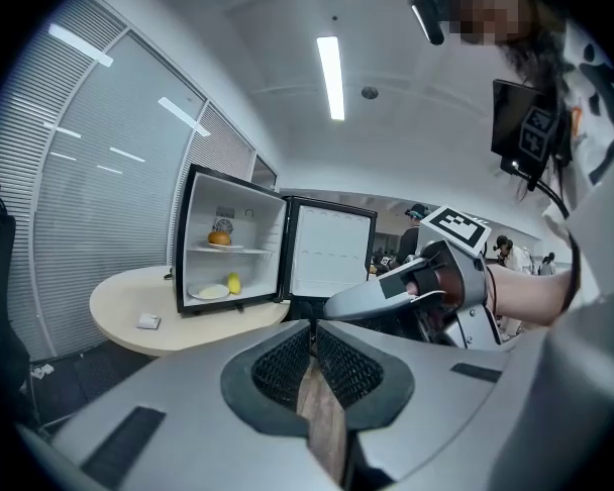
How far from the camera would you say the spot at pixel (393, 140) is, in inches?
94 inches
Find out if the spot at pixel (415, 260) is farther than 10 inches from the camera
no
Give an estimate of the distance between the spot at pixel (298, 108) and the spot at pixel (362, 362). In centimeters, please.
354 centimeters
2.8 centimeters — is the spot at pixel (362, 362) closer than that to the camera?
no
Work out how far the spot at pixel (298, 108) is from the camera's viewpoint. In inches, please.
92 inches
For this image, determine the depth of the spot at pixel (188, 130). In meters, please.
1.03 meters
